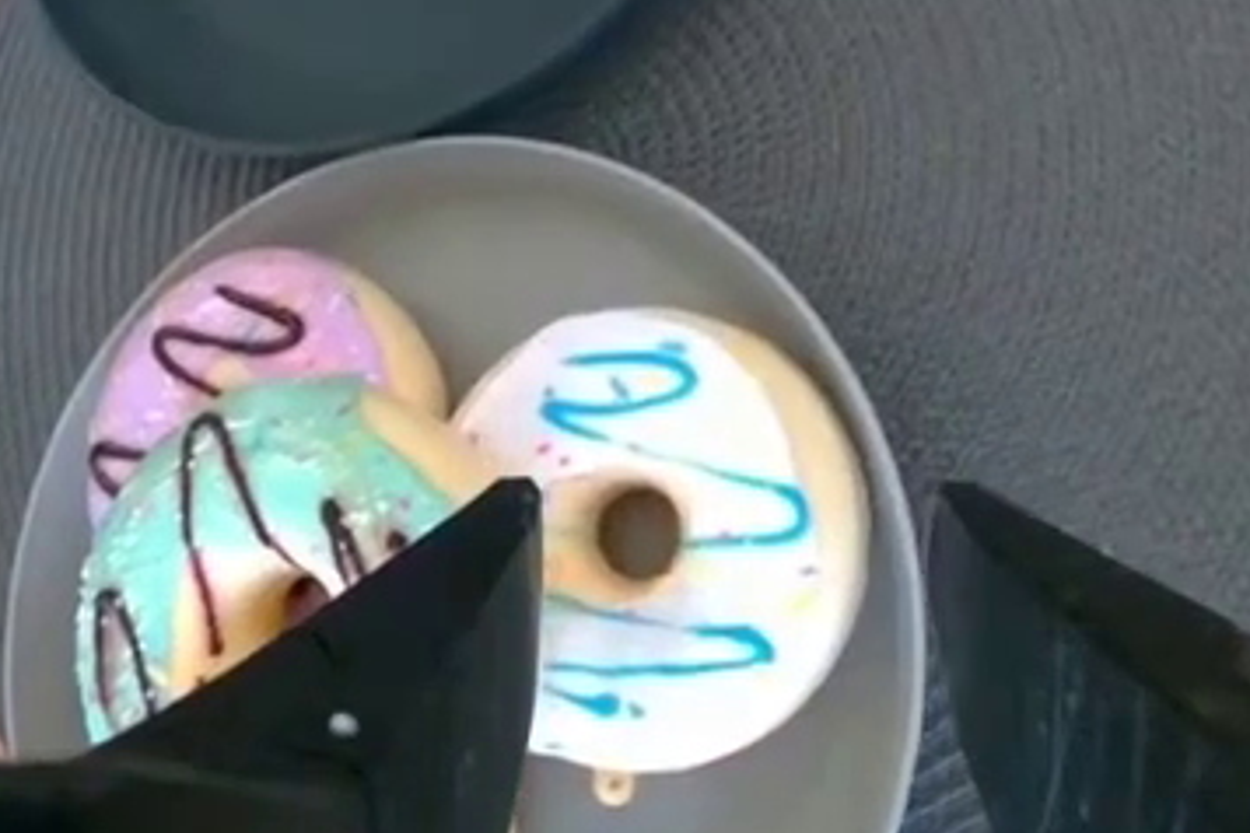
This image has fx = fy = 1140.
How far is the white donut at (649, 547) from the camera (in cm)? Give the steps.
True size ≈ 7.7 cm
Edge pixels: (626, 314), (730, 753)
Size in pixels = √((730 − 626)² + (753 − 314)²) = 451 px
Depth = focal length × true size / size in pixels = 1140 × 7.7 / 451 = 19.5 cm
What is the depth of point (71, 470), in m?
0.251
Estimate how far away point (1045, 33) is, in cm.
22.4
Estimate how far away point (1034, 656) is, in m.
0.083
